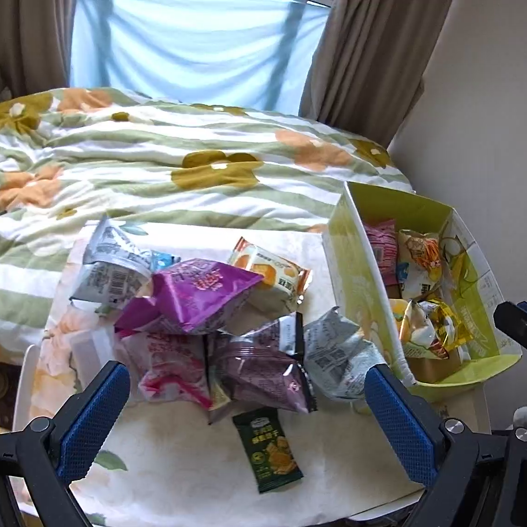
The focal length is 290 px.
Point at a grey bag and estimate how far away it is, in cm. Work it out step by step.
Position in the image: (337, 353)
Edge pixels: (311, 383), (364, 336)
Size in the image = √((364 − 311)² + (383 − 336)²) = 71 px
Real size ≈ 7.2 cm
Distance = focal length × real size ÷ size in the image = 290 × 7.2 ÷ 71 = 29.4 cm
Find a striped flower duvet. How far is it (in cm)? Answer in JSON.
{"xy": [109, 154], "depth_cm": 78.7}
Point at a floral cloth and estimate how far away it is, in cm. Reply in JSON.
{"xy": [179, 474], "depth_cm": 25.3}
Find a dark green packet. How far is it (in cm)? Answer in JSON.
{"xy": [270, 451], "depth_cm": 28.0}
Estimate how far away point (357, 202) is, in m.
0.415
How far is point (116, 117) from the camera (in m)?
0.850
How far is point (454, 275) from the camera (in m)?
0.426
